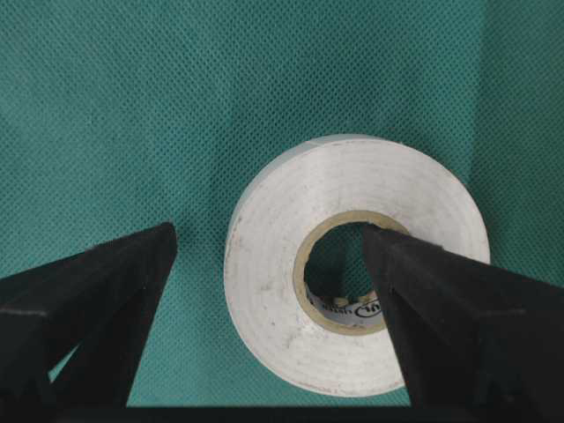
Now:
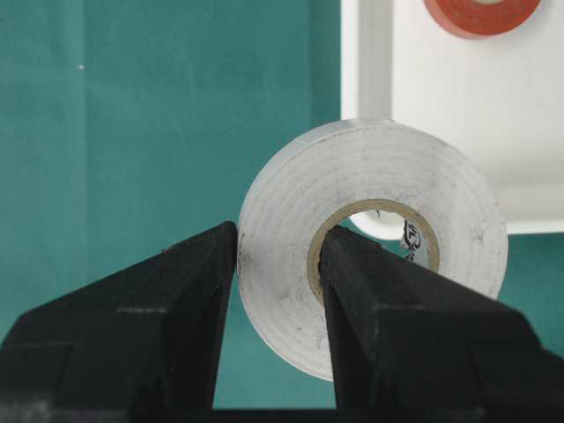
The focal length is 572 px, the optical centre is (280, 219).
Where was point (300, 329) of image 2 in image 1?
moved
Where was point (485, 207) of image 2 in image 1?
moved
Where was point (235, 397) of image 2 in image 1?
out of view
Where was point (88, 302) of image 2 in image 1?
on the gripper
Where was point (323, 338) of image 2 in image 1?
moved
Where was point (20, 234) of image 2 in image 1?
out of view
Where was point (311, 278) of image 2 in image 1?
moved
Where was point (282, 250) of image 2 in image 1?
moved
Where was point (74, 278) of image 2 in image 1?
out of view
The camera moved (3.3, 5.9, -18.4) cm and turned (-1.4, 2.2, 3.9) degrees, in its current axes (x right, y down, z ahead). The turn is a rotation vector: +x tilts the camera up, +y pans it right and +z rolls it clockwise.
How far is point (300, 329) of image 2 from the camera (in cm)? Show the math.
Same point in image 1: it moved, so can't triangulate
Estimated depth ≈ 15.6 cm
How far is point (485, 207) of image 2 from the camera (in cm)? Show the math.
Same point in image 1: it moved, so can't triangulate
Estimated depth ≈ 14.6 cm
